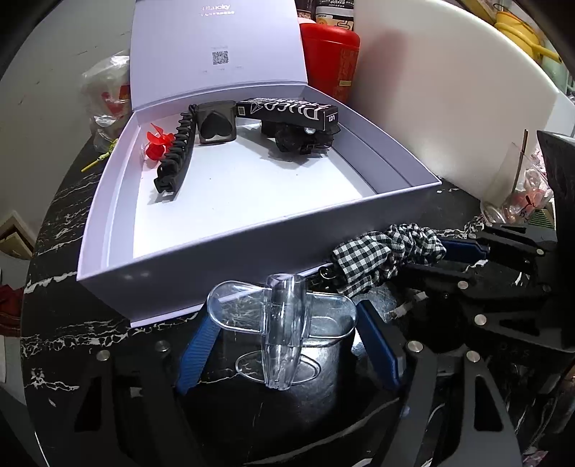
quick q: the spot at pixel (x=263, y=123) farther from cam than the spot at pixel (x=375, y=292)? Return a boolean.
true
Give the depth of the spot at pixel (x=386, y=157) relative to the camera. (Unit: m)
0.170 metres
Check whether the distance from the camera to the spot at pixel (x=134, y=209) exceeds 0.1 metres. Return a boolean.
true
